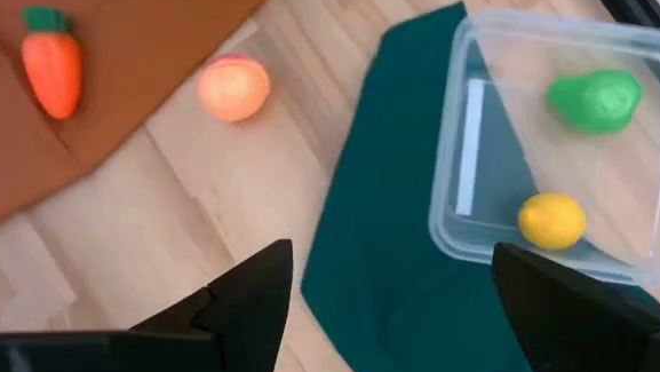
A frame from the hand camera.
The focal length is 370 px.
Which way should the gripper move sideways to bump into the yellow lemon, right or left, from the camera's view? -> right
If the green ball were pushed a little toward the right edge of the frame, would it get farther from the centre? -> yes
If the gripper ignored the item closer to the image's bottom edge, which of the yellow lemon or the green ball would it pick? -> the green ball
Compared with the spot now at the image centre, does the green ball slip out of the picture earlier or later when the camera turns left? -> earlier
If you push the yellow lemon toward the centre of the photo, on which side of it are you, left or right? -> right
